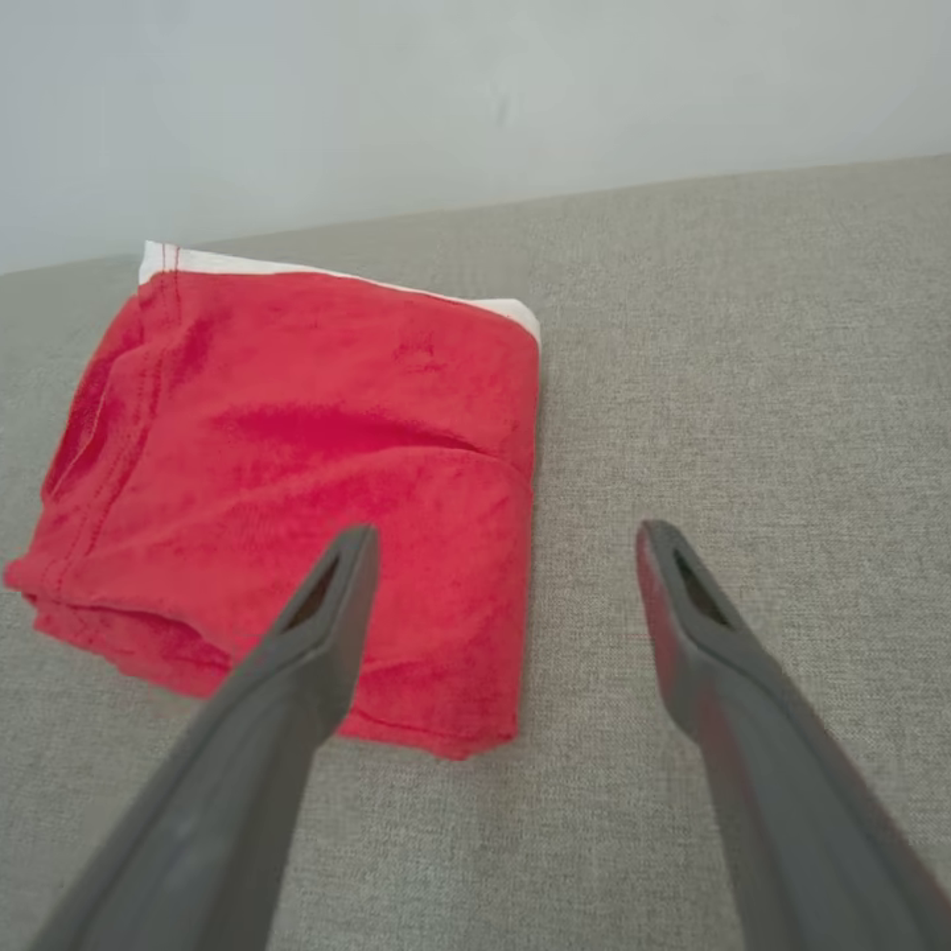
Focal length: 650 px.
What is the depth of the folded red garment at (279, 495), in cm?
21.9
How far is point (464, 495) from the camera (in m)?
0.196
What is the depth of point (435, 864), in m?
0.172
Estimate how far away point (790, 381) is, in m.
0.237
